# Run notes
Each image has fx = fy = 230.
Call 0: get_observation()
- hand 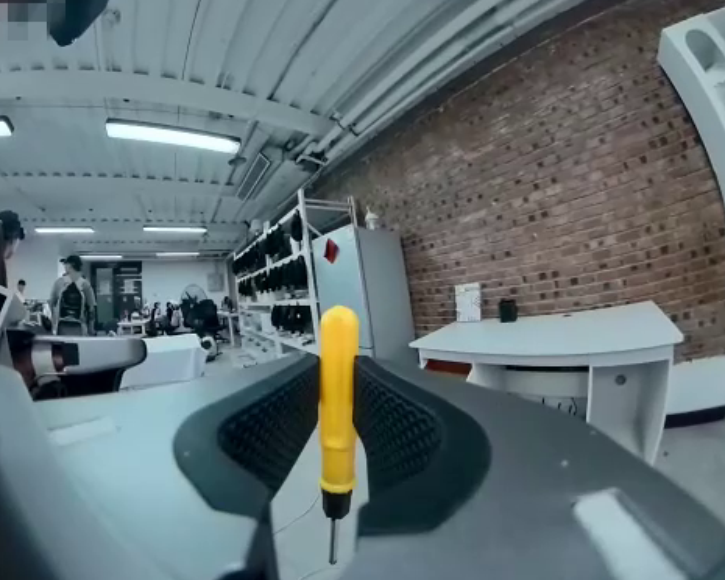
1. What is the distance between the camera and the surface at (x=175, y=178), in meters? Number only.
2.65
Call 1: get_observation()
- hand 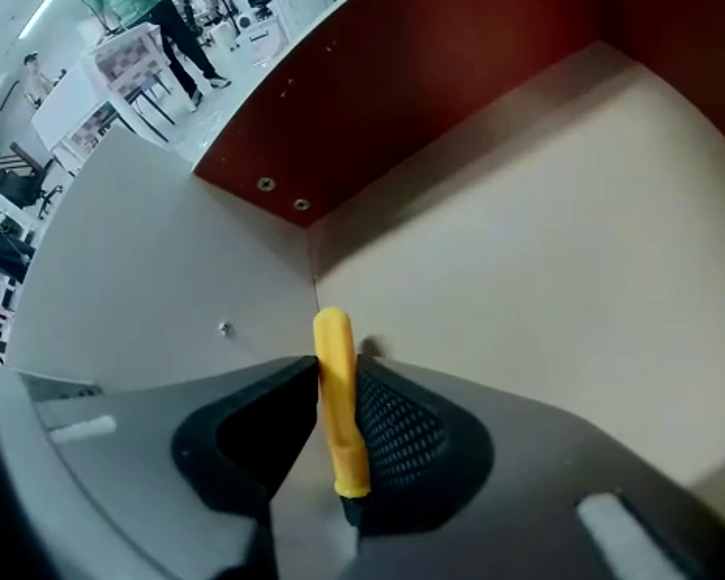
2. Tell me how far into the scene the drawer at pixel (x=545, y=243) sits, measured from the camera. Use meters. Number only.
0.10
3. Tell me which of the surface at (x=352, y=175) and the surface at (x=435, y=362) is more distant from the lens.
surface at (x=352, y=175)
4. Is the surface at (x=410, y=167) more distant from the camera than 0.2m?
No.
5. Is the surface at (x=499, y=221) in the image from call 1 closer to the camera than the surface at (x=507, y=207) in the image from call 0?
Yes.
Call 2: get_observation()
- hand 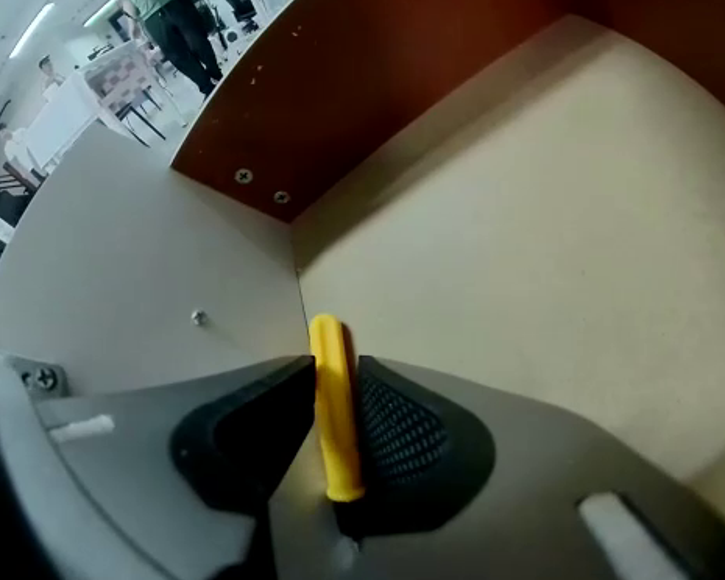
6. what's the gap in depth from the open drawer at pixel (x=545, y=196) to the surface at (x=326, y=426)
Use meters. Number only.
0.02
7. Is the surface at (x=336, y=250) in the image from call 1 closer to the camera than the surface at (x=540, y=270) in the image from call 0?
Yes.
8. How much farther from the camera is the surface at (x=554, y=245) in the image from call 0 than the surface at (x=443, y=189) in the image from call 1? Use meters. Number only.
1.08
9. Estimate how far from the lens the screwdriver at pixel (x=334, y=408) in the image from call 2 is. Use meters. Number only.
0.11
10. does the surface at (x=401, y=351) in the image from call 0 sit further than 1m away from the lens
Yes.
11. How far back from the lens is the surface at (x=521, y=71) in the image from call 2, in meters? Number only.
0.09
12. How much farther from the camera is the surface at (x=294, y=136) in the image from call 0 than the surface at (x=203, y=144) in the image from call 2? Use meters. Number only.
2.28
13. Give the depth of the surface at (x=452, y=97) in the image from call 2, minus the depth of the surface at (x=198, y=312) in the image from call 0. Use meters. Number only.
-4.32
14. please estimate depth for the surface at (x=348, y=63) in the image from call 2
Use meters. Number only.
0.09
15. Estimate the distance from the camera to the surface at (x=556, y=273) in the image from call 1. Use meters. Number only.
0.10
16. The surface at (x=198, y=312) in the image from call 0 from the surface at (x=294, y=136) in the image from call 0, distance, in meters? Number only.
4.16
